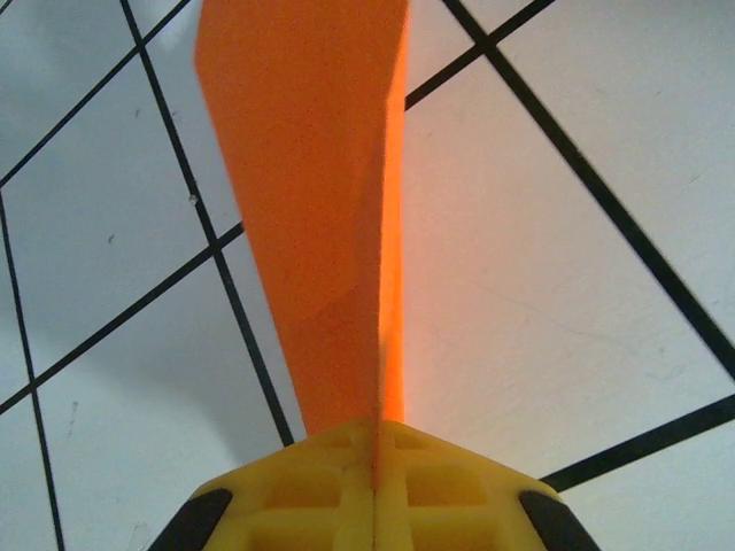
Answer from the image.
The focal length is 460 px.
Estimate depth: the surface at (177,355). Measure in centimeters. No need to be exact. Don't use digits.

Fifteen centimetres

The surface at (354,449) is how far from the camera? Measure in centimeters. No need to be exact. Don't use digits.

Eight centimetres

How do the surface at (396,98) and the surface at (69,507) compare, which is closer to the camera?

The surface at (396,98)

Tell me how far into the scene the surface at (563,292) sits, measured from the camera. Measure in centimeters. No need to be exact. Don't use digits.

Ten centimetres

Depth of the surface at (219,344) from the viewer? Measure in centimeters. No need to be exact. Don't use digits.

Fourteen centimetres

The surface at (214,162) is how far from the camera? Measure in centimeters. No need to be exact. Don't use digits.

Fifteen centimetres

